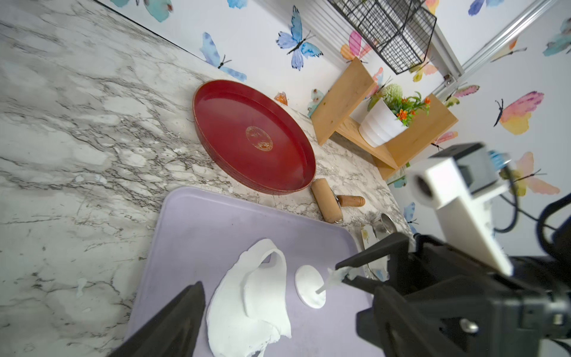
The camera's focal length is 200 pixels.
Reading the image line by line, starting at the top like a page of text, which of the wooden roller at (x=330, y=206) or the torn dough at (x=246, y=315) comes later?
the torn dough
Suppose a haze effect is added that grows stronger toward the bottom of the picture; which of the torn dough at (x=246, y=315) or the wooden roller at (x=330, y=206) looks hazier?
the torn dough
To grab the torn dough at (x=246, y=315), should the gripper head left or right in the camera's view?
left
